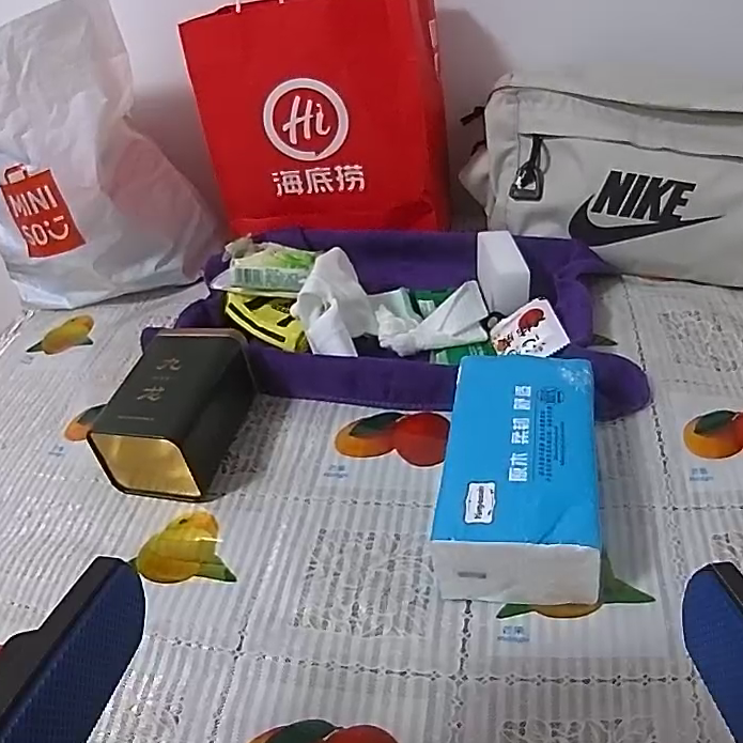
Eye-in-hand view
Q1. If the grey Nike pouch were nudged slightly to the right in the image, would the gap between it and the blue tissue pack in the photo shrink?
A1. no

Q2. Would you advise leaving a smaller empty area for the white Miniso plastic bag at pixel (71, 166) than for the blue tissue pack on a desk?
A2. no

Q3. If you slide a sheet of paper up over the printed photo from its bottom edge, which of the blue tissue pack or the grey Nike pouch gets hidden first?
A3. the blue tissue pack

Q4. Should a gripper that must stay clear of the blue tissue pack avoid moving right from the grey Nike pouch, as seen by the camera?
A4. no

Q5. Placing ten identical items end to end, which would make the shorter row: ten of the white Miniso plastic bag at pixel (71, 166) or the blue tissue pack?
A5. the blue tissue pack

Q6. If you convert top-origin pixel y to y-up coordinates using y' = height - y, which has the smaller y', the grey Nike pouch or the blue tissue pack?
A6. the blue tissue pack

